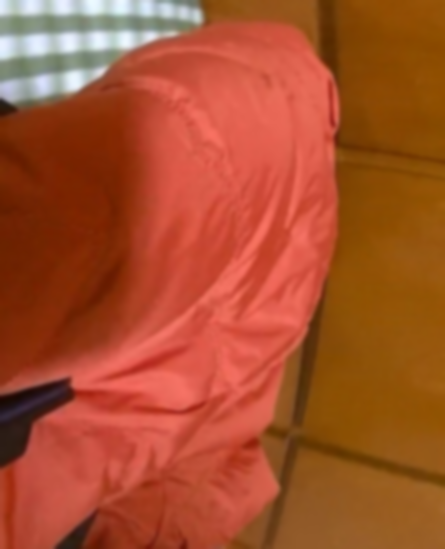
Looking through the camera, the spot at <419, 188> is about 35.2cm away.
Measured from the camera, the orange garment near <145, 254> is 9.4cm away.
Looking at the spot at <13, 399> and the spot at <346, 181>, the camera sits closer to the spot at <13, 399>.
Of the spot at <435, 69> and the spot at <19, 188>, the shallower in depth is the spot at <19, 188>.
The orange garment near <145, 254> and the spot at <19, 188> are 3.3cm apart.
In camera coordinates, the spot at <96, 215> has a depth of 8.3cm.
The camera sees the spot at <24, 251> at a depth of 6.9cm.
